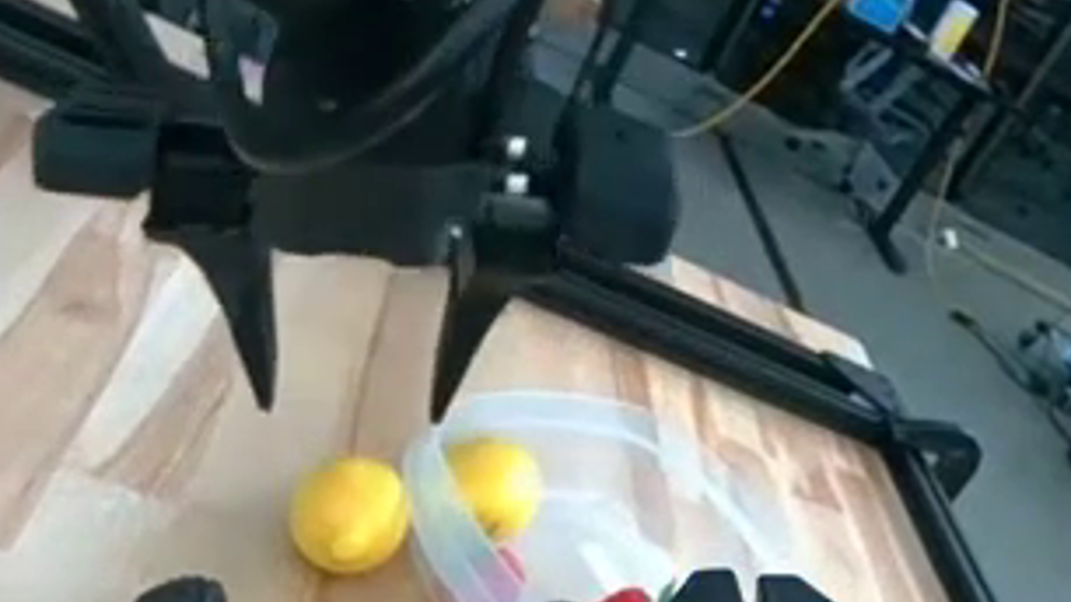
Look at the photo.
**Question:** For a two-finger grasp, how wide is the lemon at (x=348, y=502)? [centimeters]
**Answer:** roughly 4.0 cm

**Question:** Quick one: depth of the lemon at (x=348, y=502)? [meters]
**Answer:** roughly 0.404 m

